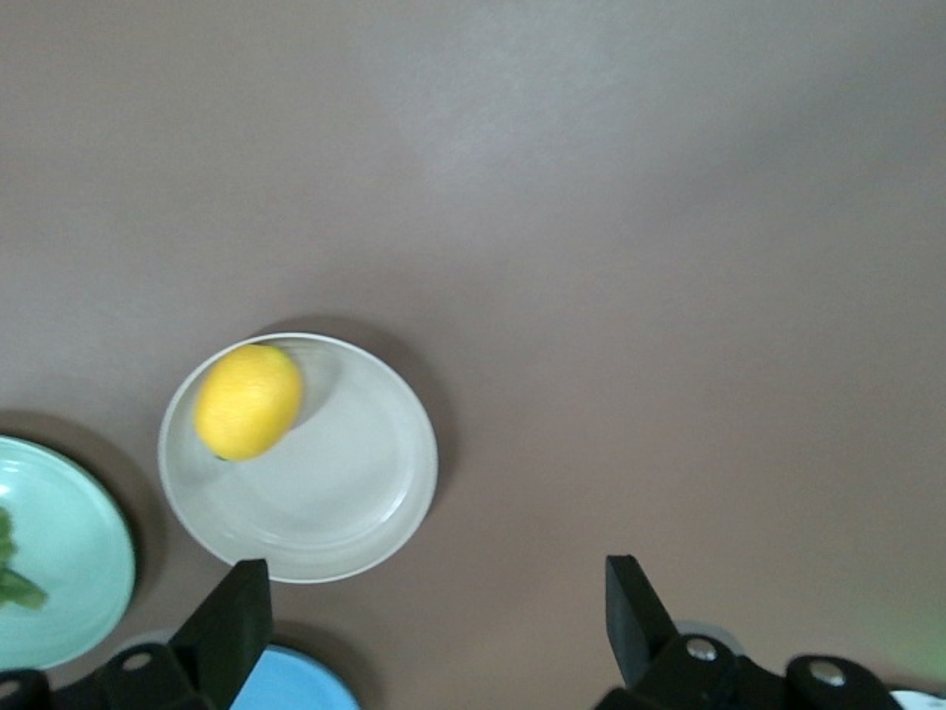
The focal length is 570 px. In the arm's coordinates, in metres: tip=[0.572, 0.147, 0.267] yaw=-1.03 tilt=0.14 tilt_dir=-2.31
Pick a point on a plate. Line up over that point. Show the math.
Plate: at (322, 506)
Going straight down, the gripper lands at: (442, 344)
Gap right in the image ≈ -0.098 m
Gap up in the image ≈ -0.126 m
Image right, in the arm's axes = (cos(yaw), sin(yaw)) = (cos(-1.03), sin(-1.03)) = (0.515, -0.857)
Image up, in the arm's axes = (-sin(yaw), cos(yaw)) = (0.857, 0.515)
Move = gap right × image right + gap up × image up = -0.098 × (0.515, -0.857) + (-0.126) × (0.857, 0.515) = (-0.158, 0.019) m
New position = tip + move = (0.572, 0.147) + (-0.158, 0.019) = (0.414, 0.166) m
Distance to move = √((-0.158)² + 0.019²) = 0.159 m
Already lined up (within 0.02 m)? 0.159 ≥ 0.02, so no
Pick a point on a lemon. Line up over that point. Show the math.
Lemon: at (247, 403)
Going straight down, the gripper lands at: (442, 344)
Gap right in the image ≈ -0.127 m
Gap up in the image ≈ -0.021 m
Image right, in the arm's axes = (cos(yaw), sin(yaw)) = (cos(-1.03), sin(-1.03)) = (0.515, -0.857)
Image up, in the arm's axes = (-sin(yaw), cos(yaw)) = (0.857, 0.515)
Move = gap right × image right + gap up × image up = -0.127 × (0.515, -0.857) + (-0.021) × (0.857, 0.515) = (-0.083, 0.098) m
New position = tip + move = (0.572, 0.147) + (-0.083, 0.098) = (0.489, 0.245) m
Distance to move = √((-0.083)² + 0.098²) = 0.128 m
Already lined up (within 0.02 m)? 0.128 ≥ 0.02, so no
